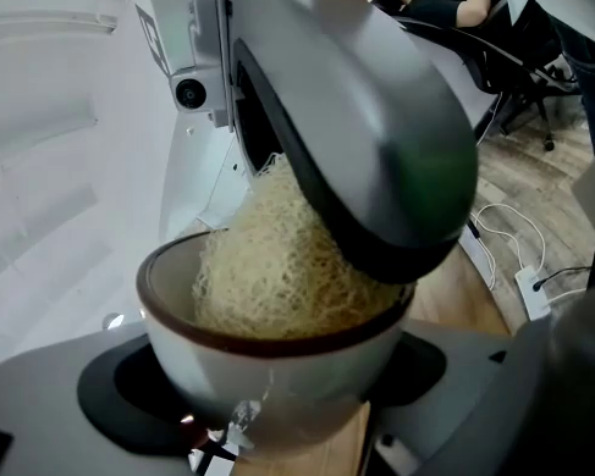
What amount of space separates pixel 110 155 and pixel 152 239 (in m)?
1.437

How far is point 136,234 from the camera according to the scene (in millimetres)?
2382

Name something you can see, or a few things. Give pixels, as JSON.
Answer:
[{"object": "white cup", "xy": [238, 344]}]

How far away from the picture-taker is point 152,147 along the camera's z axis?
4.897 ft

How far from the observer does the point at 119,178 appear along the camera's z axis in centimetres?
176.8

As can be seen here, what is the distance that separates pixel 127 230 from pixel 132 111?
203.1 centimetres

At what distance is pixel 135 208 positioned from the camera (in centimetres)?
204.1

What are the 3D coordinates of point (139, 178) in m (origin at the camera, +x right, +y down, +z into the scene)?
(-1.970, -0.745, 1.746)

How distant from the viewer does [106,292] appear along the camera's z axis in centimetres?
283.8

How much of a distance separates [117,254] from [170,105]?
3474 mm

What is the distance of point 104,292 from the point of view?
2.767 m

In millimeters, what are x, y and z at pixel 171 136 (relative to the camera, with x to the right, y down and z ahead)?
(-1234, -1032, 1422)

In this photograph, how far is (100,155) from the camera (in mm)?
1570

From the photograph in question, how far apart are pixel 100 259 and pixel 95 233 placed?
629mm

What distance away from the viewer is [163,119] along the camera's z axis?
131.0 cm
